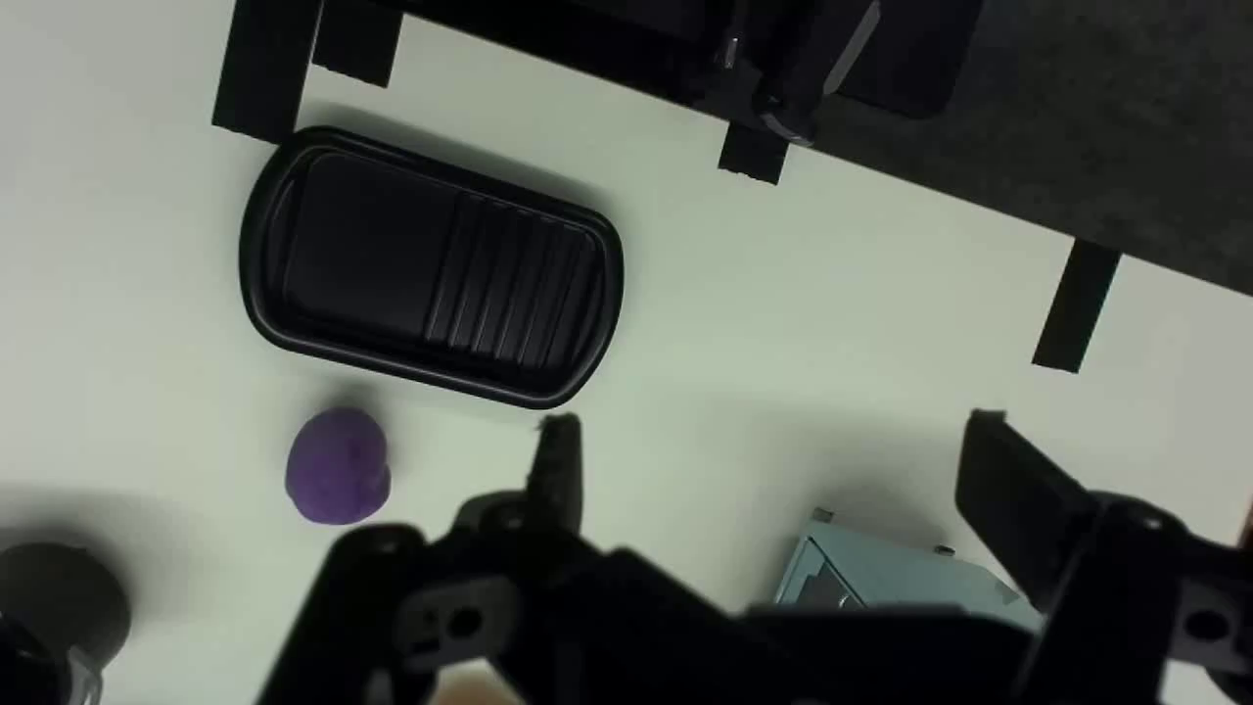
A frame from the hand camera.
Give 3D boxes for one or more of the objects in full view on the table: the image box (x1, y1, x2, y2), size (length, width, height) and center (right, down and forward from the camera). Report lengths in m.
- black tray: [240, 127, 623, 408]; [0.248, 0.151, 0.031]; [-0.132, -0.054, 0.509] m

